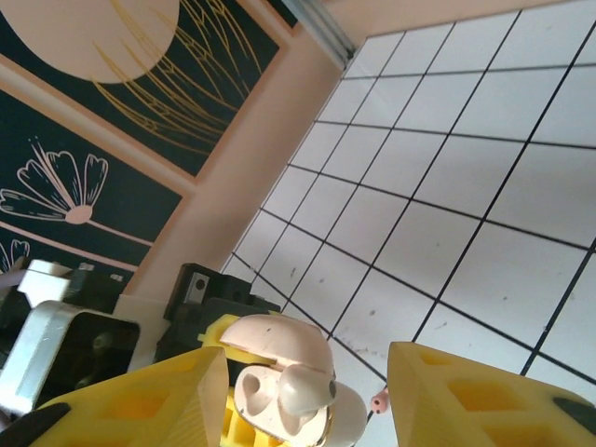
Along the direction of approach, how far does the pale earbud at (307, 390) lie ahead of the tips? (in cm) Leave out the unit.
0.9

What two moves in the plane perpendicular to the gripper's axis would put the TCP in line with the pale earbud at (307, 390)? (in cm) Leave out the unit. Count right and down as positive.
(0.1, 2.2)

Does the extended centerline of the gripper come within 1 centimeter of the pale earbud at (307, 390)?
no

